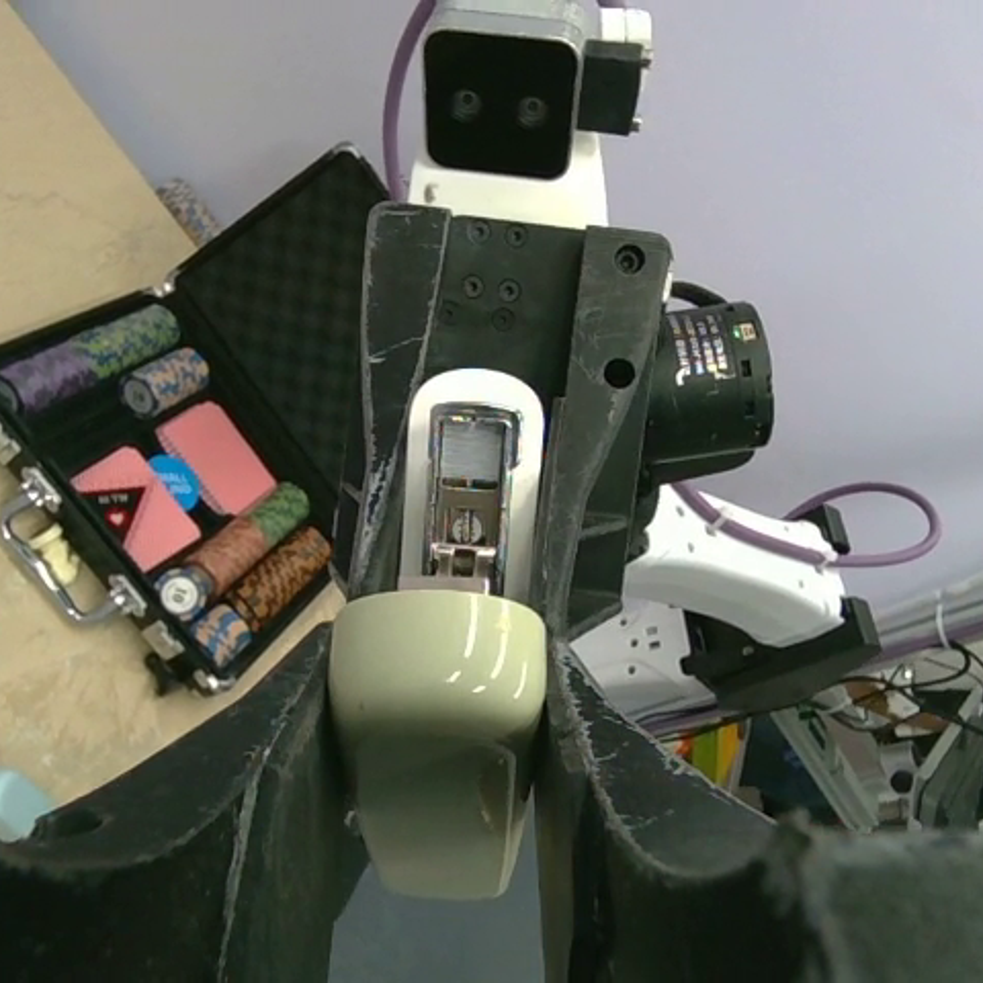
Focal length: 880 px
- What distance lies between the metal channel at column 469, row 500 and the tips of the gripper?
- Distance is 36 mm.
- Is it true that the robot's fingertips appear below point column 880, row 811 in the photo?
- No.
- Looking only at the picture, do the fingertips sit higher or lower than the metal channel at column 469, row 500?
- In the picture, the fingertips appear lower than the metal channel at column 469, row 500.
